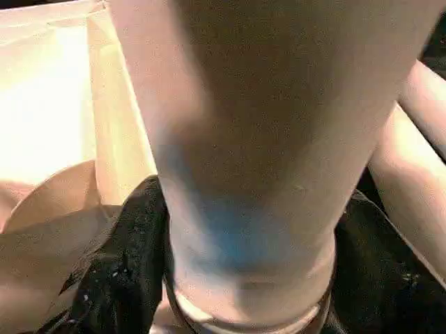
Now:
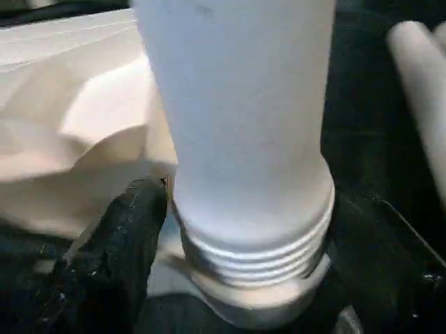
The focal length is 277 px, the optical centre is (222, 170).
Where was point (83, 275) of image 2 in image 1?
on the gripper
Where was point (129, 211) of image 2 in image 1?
on the gripper
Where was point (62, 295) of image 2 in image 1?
on the gripper
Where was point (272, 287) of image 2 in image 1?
out of view
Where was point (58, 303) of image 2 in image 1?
on the gripper
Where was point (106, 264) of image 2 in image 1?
on the gripper
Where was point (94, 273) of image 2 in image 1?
on the gripper
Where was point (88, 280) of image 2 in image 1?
on the gripper
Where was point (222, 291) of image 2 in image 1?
out of view
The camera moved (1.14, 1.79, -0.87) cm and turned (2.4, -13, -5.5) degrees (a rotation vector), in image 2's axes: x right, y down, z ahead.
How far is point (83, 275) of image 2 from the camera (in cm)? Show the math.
Same point in image 1: it moves with the camera, so can't triangulate
Estimated depth ≈ 5.3 cm
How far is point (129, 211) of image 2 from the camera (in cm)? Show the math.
Same point in image 1: it moves with the camera, so can't triangulate
Estimated depth ≈ 7.2 cm
